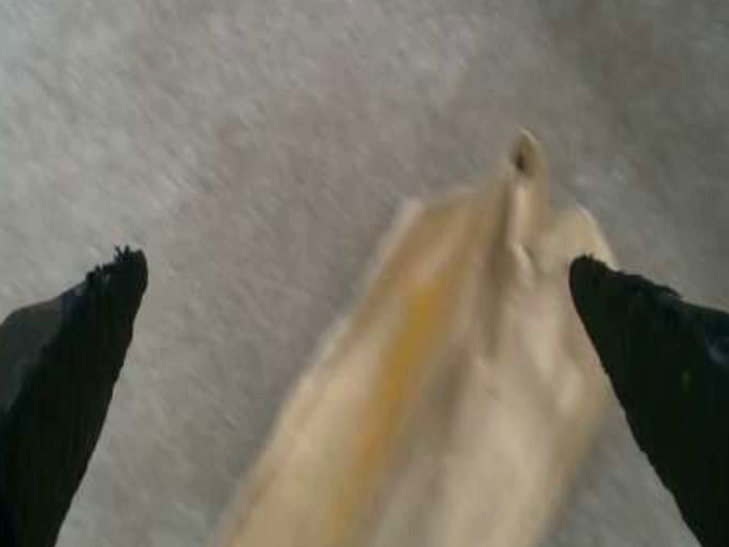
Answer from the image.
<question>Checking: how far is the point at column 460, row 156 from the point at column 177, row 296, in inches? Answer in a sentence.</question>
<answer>In the real scene, the point at column 460, row 156 and the point at column 177, row 296 are separated by 5.7 in, point to point.</answer>
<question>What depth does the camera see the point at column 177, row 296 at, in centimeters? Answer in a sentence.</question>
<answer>The camera is separated from the point at column 177, row 296 by 23.2 cm.</answer>
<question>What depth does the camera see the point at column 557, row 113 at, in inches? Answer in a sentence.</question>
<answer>The point at column 557, row 113 lies at roughly 10.8 in from the camera.</answer>
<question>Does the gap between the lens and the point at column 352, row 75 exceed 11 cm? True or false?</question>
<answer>True.</answer>
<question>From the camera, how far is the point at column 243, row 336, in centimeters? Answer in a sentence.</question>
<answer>Along the camera's viewing axis, the point at column 243, row 336 is 22.9 cm out.</answer>
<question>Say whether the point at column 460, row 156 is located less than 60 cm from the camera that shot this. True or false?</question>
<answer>True.</answer>
